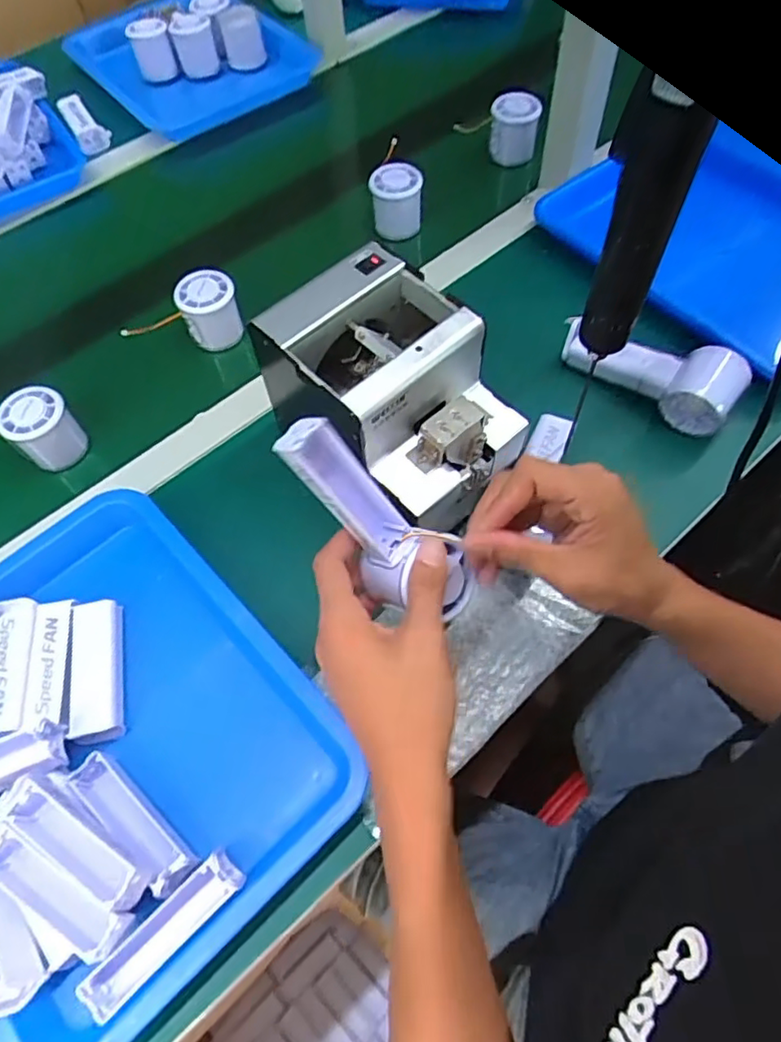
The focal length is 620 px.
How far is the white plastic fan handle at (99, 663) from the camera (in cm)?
46.7
